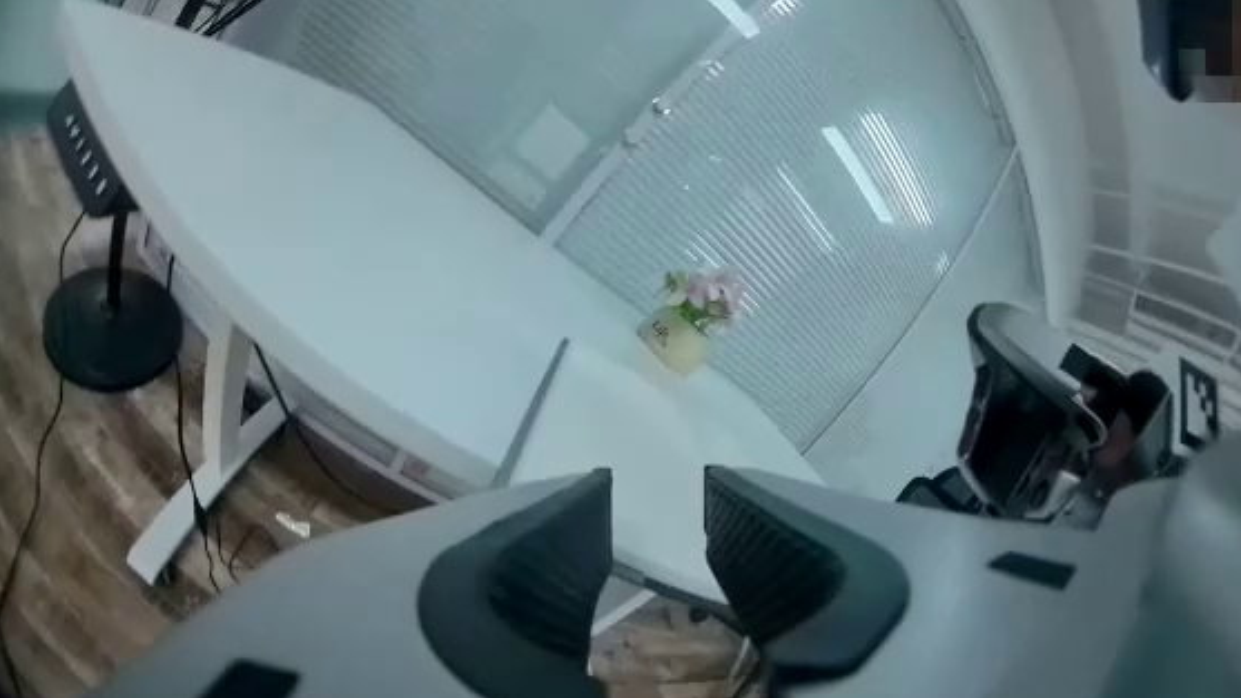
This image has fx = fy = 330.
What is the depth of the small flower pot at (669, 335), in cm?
56.4
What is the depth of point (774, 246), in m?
0.84
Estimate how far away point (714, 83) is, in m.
0.68
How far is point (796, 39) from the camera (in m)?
0.68
